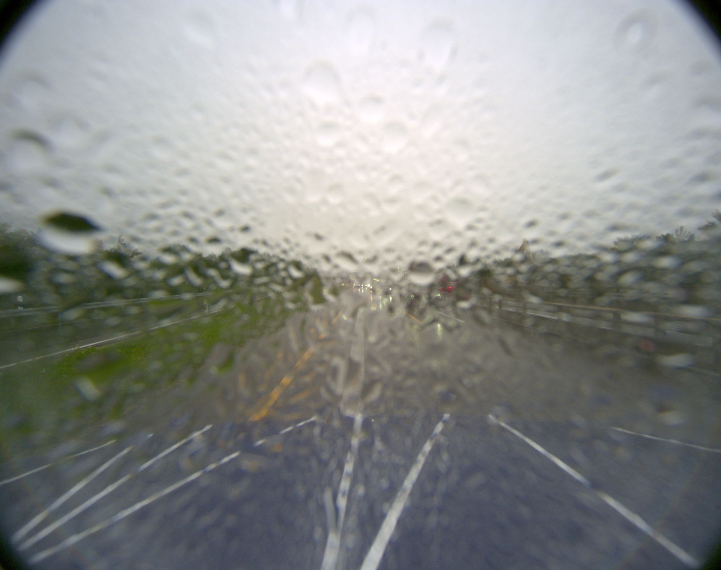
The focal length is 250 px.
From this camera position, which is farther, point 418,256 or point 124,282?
point 418,256

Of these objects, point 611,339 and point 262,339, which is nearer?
point 611,339

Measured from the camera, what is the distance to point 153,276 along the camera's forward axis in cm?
2705

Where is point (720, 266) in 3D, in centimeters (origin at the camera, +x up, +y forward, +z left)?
(228, 2679, -3795)

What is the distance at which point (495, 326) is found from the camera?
9.59m

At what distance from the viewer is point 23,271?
14.3 metres

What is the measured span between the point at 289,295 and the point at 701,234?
48704 millimetres

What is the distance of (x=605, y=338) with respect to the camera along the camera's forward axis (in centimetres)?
548

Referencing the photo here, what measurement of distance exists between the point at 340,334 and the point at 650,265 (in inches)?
1881

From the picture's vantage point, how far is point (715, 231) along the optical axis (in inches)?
1100

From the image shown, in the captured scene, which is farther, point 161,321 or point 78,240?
point 78,240

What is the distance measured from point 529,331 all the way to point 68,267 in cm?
2585

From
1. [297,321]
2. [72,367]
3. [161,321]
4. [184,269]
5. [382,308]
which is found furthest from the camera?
[184,269]

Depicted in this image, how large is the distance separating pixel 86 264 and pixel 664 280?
5915 cm

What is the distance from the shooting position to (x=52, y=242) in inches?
631

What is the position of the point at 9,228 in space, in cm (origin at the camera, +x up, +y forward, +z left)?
(336, 1444, 2012)

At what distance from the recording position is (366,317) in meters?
12.1

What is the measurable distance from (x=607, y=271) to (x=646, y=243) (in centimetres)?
550

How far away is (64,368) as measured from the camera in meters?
5.25

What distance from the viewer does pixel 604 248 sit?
4225cm

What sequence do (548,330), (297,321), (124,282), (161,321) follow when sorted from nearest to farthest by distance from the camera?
(548,330), (297,321), (161,321), (124,282)

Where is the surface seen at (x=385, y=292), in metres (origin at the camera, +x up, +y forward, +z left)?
(-0.74, 36.38, -3.33)

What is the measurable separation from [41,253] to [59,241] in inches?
57.8
